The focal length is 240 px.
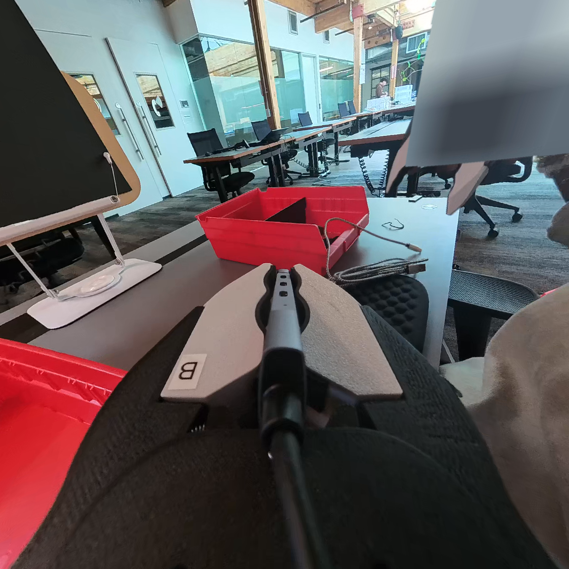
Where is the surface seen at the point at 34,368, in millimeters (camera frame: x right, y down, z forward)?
(-236, 79, 226)

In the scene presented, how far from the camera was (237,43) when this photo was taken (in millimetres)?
4889

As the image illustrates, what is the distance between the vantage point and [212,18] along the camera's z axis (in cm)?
435.4

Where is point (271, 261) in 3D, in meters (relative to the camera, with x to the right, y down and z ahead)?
(-0.026, -0.044, 0.455)

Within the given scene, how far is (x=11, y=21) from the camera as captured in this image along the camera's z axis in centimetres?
38.1

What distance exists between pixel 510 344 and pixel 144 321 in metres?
0.463

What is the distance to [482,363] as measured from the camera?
0.268 metres

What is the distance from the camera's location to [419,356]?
7.4 centimetres

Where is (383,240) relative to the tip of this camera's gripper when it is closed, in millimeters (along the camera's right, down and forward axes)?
(206, -82, 351)

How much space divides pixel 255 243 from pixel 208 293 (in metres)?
0.125

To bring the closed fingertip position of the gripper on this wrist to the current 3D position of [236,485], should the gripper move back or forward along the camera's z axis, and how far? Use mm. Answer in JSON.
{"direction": "back", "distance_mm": 99}

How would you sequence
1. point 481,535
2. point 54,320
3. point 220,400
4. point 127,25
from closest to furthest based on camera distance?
1. point 481,535
2. point 220,400
3. point 54,320
4. point 127,25

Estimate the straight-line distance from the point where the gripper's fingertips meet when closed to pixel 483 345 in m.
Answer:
0.491

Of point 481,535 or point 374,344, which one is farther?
point 374,344

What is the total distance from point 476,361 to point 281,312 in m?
0.309

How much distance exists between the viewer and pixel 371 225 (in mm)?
568

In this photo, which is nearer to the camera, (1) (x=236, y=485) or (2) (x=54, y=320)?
(1) (x=236, y=485)

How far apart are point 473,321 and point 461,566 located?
485 millimetres

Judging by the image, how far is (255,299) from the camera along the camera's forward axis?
9.8cm

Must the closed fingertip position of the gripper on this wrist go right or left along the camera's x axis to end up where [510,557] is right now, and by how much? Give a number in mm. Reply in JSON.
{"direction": "right", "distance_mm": 36}

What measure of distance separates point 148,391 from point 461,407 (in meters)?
0.081

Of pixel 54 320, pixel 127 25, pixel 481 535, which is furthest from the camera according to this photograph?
pixel 127 25

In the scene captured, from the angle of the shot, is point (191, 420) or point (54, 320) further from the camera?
point (54, 320)

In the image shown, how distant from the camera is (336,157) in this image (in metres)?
4.834

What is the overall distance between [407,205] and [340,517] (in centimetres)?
72.6

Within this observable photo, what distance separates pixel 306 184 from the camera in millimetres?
3984

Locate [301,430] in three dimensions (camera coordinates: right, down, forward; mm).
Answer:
(4, 30, 50)
